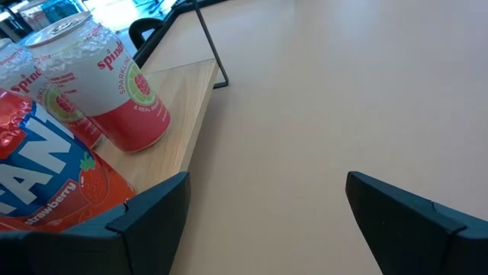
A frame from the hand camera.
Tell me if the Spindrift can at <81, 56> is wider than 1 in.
yes
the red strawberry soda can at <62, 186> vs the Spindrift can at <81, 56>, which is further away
the Spindrift can
